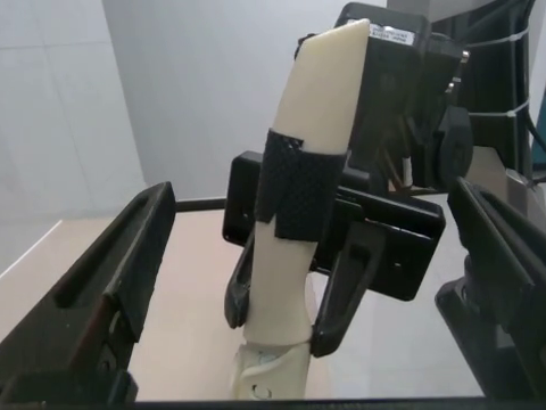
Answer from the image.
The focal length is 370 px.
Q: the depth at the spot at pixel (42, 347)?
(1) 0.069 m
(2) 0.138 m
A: 1
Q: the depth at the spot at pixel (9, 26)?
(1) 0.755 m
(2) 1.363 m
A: 1
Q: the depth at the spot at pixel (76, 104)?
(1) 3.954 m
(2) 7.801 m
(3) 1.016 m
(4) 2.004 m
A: 3
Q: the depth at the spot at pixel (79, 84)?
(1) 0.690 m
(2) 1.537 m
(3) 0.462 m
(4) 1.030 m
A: 4
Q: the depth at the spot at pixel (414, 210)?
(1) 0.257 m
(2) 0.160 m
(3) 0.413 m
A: 2
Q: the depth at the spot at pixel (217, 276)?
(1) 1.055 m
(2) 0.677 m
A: 2
